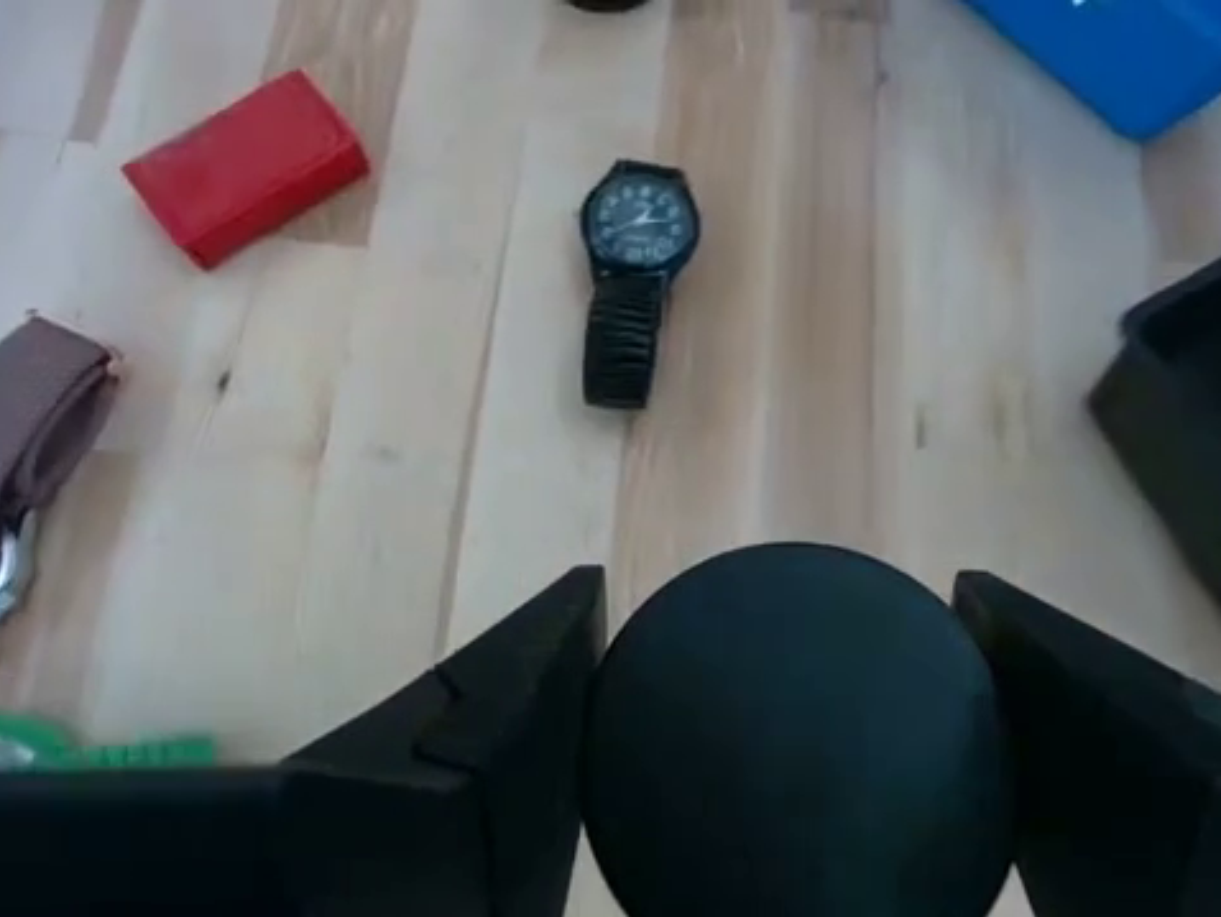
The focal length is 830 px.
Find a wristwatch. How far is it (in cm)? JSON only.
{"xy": [632, 277], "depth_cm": 25.0}
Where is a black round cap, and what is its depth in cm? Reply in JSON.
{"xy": [795, 729], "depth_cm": 7.8}
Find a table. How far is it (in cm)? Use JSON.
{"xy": [908, 384], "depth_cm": 26.9}
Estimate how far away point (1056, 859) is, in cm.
8.0
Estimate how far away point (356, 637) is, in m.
0.233
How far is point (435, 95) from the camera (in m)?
0.280
